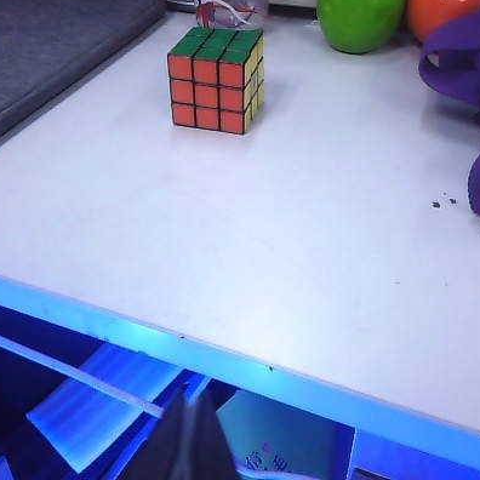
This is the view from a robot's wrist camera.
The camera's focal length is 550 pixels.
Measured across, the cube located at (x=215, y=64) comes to 7.2 cm.
